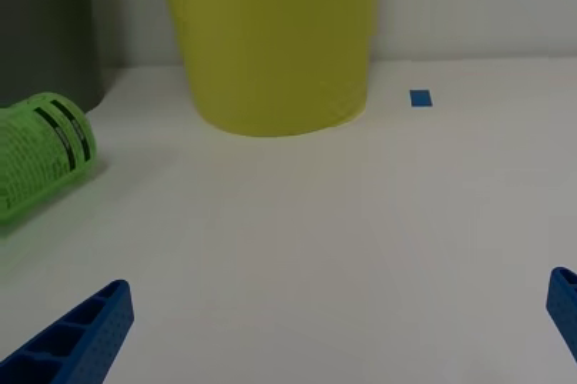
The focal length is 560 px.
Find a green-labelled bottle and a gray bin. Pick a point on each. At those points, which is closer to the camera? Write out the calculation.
Green-labelled bottle: at (39, 147), depth ≈ 35.3 cm
Gray bin: at (46, 14), depth ≈ 45.2 cm
Depths: 35.3 < 45.2
Closer to the camera: green-labelled bottle
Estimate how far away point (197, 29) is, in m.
0.431
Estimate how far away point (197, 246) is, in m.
0.334
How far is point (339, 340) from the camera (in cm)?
26.9
